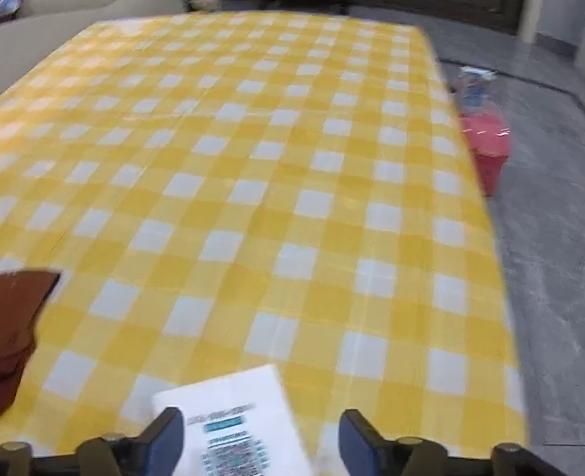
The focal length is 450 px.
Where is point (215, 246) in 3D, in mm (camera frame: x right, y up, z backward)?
(-56, -6, -326)

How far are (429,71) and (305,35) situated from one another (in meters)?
0.200

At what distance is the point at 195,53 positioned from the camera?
0.603m

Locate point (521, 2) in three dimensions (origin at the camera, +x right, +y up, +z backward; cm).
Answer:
(129.0, 138.0, -208.9)

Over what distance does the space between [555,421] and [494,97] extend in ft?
4.101

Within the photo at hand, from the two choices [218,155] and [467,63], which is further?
[467,63]

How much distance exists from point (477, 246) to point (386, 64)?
0.352 m

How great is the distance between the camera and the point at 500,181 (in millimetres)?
1119

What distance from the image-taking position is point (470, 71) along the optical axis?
2.917ft

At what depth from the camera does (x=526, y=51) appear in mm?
2014

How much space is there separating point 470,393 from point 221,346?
0.506 ft

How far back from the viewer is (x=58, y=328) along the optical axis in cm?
26.9

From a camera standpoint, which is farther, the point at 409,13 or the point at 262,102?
the point at 409,13

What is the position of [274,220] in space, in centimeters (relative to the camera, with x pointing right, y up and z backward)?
(-1.4, 1.4, -34.7)

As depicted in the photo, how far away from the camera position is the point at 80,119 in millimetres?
472

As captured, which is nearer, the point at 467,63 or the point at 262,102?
the point at 262,102

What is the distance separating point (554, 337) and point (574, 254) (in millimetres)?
284

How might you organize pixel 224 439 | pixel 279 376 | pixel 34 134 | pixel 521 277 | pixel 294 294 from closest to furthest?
pixel 224 439, pixel 279 376, pixel 294 294, pixel 34 134, pixel 521 277

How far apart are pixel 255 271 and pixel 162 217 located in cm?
9.5

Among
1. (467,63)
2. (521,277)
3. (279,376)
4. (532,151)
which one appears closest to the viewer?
(279,376)

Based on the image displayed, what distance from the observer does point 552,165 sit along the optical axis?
1.213 meters

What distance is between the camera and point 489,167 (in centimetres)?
98.9

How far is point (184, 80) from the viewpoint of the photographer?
1.751ft
